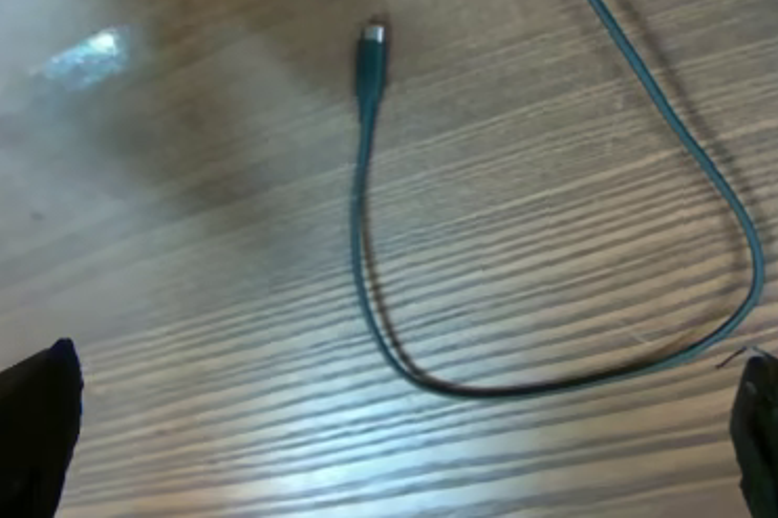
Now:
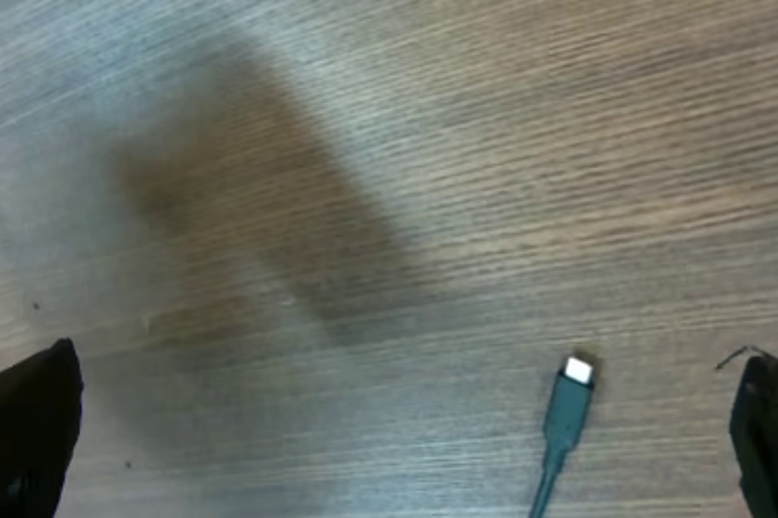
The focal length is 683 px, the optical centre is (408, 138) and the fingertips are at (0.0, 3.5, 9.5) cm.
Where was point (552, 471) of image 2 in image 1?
[368, 128]
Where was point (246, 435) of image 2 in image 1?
[125, 162]
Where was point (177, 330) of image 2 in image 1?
[53, 83]
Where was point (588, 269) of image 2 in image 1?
out of view
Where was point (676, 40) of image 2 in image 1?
out of view
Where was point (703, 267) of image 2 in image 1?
out of view
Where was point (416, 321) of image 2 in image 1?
[241, 27]
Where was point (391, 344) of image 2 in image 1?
[227, 52]
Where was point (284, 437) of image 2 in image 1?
[156, 156]
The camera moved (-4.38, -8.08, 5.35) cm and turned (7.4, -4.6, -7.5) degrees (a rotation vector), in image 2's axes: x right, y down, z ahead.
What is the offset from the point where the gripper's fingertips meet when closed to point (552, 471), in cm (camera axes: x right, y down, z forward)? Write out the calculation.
Same point in image 1: (368, 128)
Lens distortion: small
Without the rotation = (368, 128) rotated by (-7.4, 4.6, 7.5) degrees = (419, 215)
Shift in y = 215 - 471 = -256 px
Pixels from centre = 215 - 138 = 77 px
Depth = (focal length * move down - pixels from centre * move ahead) / shift = (683 * (-8.08) - 77 * 5.35) / (-256) = (-5518.64 - 411.95) / (-256) = -5930.59 / (-256) = 23.2 cm
Right of the camera = (x - centre x) * depth / focal length = (552 - 408) * 23.2 / 683 = 4.9 cm
Down from the camera = (y - centre y) * depth / focal length = (471 - 138) * 23.2 / 683 = 11.3 cm
Offset = (right, down, depth) - fingertips = (4.9, 11.3, 23.2) - (0.0, 3.5, 9.5) = (4.9, 7.8, 13.7) cm
Would the fingertips close on that exact spot? no
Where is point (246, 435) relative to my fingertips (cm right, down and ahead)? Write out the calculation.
Same point in image 1: (125, 162)
Lens distortion: small
Without the rotation = (125, 162) rotated by (-7.4, 4.6, 7.5) degrees = (179, 216)
Shift in y = 216 - 435 = -219 px
Pixels from centre = 216 - 138 = 78 px
Depth = (focal length * move down - pixels from centre * move ahead) / shift = (683 * (-8.08) - 78 * 5.35) / (-219) = (-5518.64 - 417.3) / (-219) = -5935.94 / (-219) = 27.1 cm
Right of the camera = (x - centre x) * depth / focal length = (246 - 408) * 27.1 / 683 = -6.4 cm
Down from the camera = (y - centre y) * depth / focal length = (435 - 138) * 27.1 / 683 = 11.8 cm
Offset = (right, down, depth) - fingertips = (-6.4, 11.8, 27.1) - (0.0, 3.5, 9.5) = (-6.4, 8.3, 17.6) cm
Would the fingertips close on that exact spot? no
